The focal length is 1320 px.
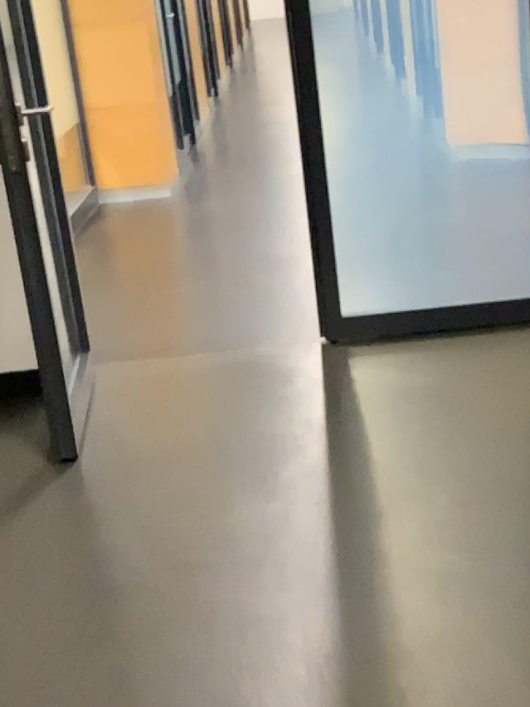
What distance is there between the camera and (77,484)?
388 cm

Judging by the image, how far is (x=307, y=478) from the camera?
372cm

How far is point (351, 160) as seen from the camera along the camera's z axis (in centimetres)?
488

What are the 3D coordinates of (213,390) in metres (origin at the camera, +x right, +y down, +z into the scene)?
(-0.17, 0.13, 4.52)

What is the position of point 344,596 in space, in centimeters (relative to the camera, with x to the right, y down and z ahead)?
(18, 56, 303)

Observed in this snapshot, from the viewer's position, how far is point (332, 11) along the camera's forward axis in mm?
4612

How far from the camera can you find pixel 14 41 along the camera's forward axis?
3786 mm

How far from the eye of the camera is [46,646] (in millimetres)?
2986

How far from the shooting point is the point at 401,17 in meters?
4.57

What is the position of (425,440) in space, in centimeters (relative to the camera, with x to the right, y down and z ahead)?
(47, 26, 388)

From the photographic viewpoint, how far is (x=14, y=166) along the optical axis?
12.4ft

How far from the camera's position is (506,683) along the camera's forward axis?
2.60m
